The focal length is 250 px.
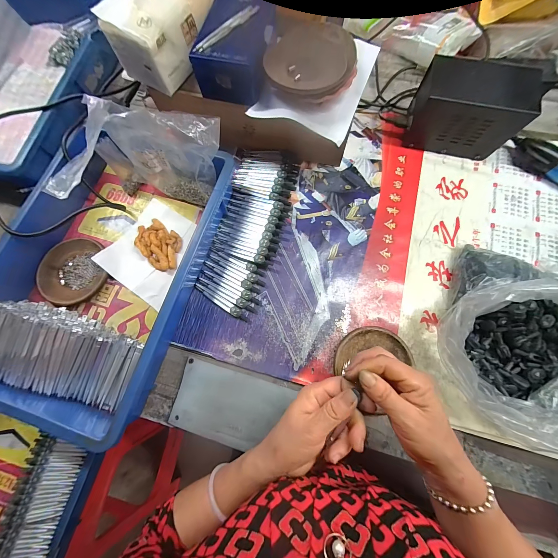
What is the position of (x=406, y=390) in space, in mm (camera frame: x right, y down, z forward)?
(129, 113, 256)

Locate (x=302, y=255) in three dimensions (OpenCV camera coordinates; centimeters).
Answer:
(4.1, -3.9, 43.0)

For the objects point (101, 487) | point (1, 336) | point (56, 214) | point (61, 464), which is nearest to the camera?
point (1, 336)

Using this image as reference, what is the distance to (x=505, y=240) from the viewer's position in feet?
1.384

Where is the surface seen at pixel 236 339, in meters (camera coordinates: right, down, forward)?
(-0.066, 0.095, 0.396)

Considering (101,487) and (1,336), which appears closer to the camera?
(1,336)

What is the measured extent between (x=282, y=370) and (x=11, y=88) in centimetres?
80.3

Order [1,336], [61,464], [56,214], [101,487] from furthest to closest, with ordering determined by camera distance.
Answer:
1. [101,487]
2. [61,464]
3. [56,214]
4. [1,336]

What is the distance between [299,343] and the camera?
389 millimetres

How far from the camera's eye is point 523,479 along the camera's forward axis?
1.085 ft

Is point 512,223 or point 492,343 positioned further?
point 512,223

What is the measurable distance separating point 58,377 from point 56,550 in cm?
30.6

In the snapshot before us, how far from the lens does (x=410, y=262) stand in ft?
1.372

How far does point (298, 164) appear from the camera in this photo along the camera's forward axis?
0.476m

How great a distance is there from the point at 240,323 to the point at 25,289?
0.342 metres

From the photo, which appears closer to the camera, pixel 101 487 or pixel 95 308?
pixel 95 308

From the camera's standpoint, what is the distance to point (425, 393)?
24.8 cm

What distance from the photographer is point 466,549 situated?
0.241 m

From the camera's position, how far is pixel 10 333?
13.13 inches

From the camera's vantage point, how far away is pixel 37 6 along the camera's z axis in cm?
57.7

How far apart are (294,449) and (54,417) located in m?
0.321

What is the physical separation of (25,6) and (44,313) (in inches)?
28.35

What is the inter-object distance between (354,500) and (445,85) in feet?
1.808
